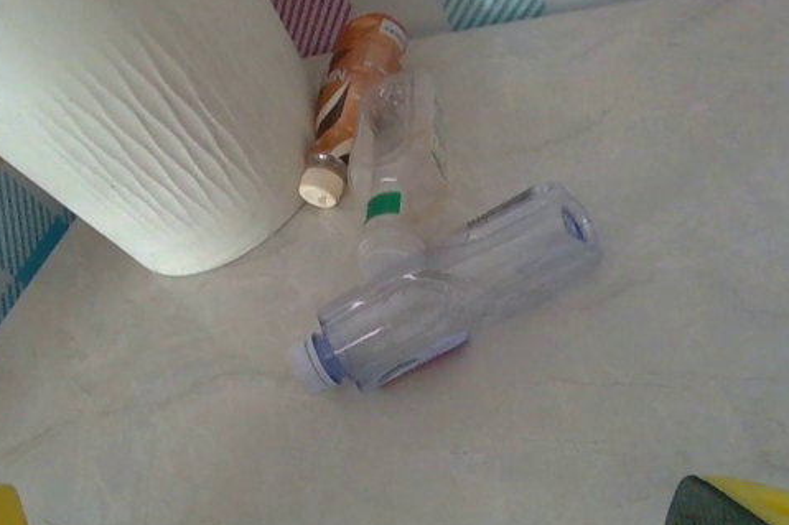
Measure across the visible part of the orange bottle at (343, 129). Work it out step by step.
True size ≈ 16.8 cm
Opposite edges: (318, 206), (382, 13)
Size in pixels = √((382 − 318)² + (206 − 13)²) = 203 px
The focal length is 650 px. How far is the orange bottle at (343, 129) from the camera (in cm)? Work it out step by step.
Distance = focal length × true size ÷ size in pixels = 650 × 16.8 ÷ 203 = 53.8 cm
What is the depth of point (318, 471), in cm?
37.1
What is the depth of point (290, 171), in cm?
50.4
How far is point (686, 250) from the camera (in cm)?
34.5
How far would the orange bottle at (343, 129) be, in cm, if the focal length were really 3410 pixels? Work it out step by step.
Distance = focal length × true size ÷ size in pixels = 3410 × 16.8 ÷ 203 = 282.2 cm
